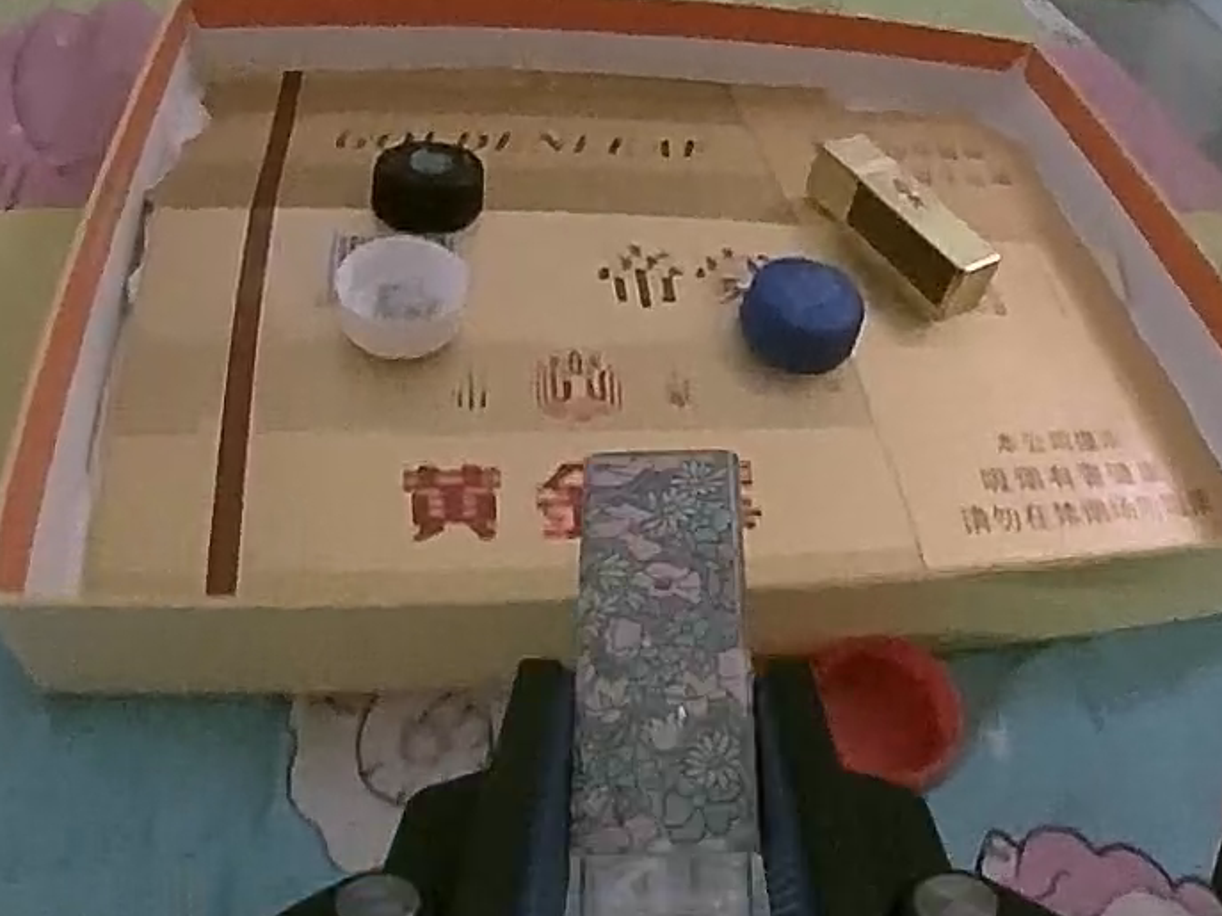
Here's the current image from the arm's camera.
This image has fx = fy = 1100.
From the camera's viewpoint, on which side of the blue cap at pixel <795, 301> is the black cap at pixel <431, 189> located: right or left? left
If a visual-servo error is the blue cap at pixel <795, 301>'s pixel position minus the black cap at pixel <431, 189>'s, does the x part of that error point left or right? right
